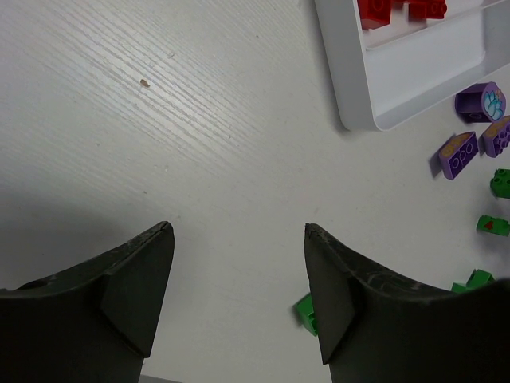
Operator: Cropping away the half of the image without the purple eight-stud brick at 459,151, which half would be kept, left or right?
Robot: right
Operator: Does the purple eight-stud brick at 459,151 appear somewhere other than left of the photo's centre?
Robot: yes
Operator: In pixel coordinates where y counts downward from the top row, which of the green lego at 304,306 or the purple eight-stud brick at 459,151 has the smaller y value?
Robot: the purple eight-stud brick
